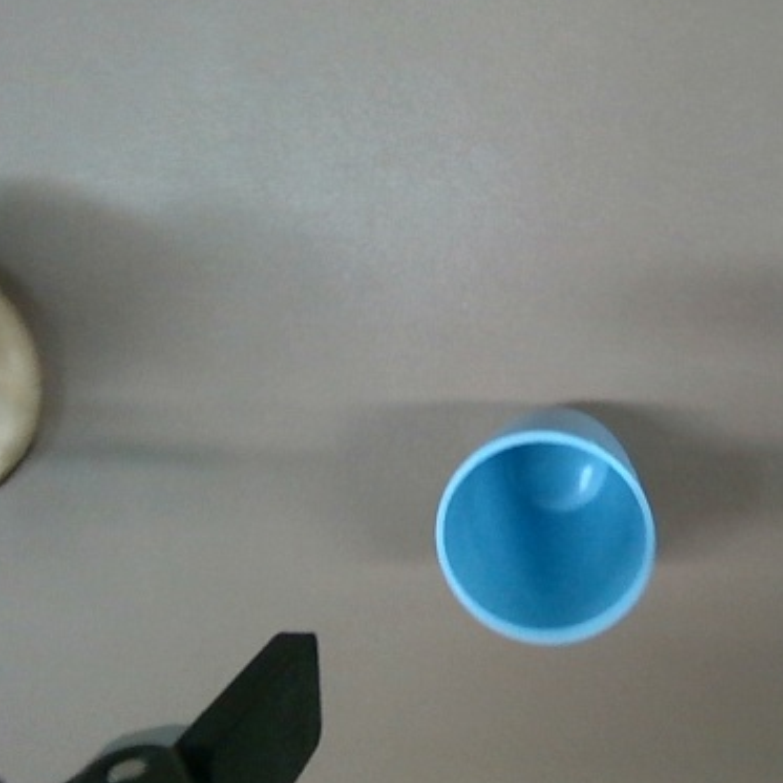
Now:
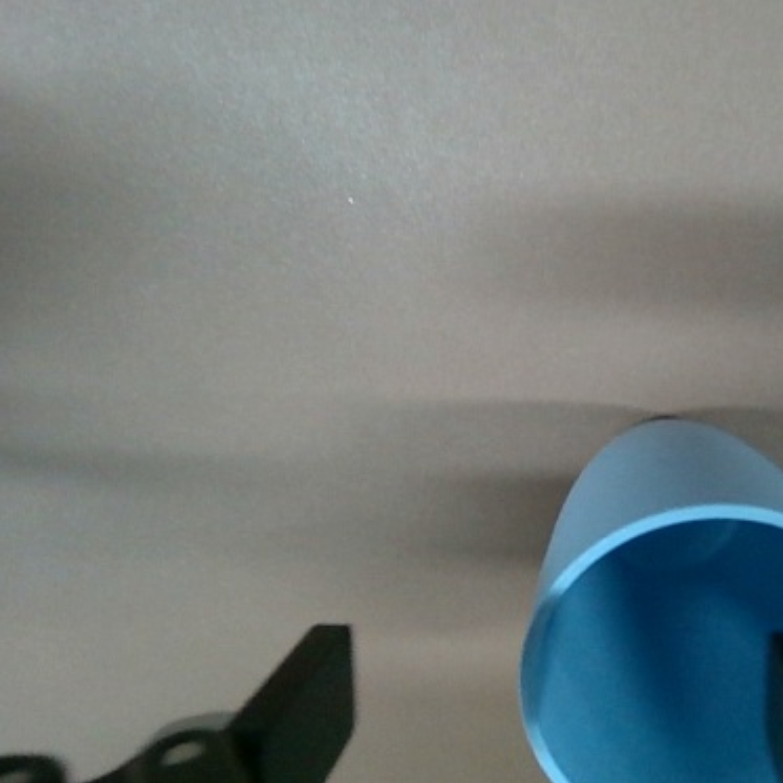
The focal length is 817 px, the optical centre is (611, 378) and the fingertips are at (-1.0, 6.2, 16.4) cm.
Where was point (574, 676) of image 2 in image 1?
[479, 549]
